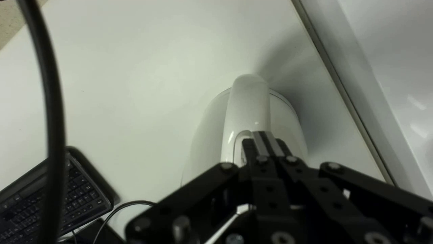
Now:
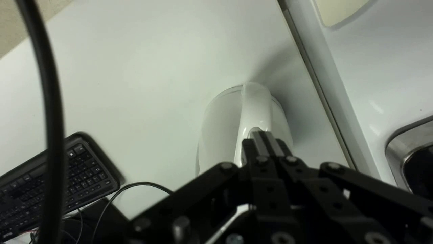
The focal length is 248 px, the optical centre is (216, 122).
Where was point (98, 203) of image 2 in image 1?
[93, 225]
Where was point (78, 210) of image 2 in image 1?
[73, 232]
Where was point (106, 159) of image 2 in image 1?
[97, 176]
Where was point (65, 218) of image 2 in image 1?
[60, 241]
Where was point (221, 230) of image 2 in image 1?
moved
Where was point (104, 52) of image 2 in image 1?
[85, 55]
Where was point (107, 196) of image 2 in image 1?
[101, 217]
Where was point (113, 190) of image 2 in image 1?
[106, 211]
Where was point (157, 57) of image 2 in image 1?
[144, 57]
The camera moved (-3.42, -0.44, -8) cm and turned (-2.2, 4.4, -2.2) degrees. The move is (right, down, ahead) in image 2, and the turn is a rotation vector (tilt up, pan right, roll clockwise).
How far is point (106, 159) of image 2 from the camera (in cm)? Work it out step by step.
In image 1: (97, 176)
Lens distortion: small
Without the rotation = (97, 176) rotated by (2.2, -4.4, 2.2) degrees = (72, 163)
Disparity in x = 72 - 106 = -34 px
Pixels from centre = 72 - 216 = -144 px
Depth = (focal length · move right - pixels from centre · move ahead) / disparity = (248 · (-3.42) - (-144) · (-8)) / (-34) = (-848.16 - 1152) / (-34) = -2000.16 / (-34) = 58.8 cm
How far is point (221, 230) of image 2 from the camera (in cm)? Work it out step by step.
In image 1: it moved, so can't triangulate
Depth by eye ≈ 11.5 cm
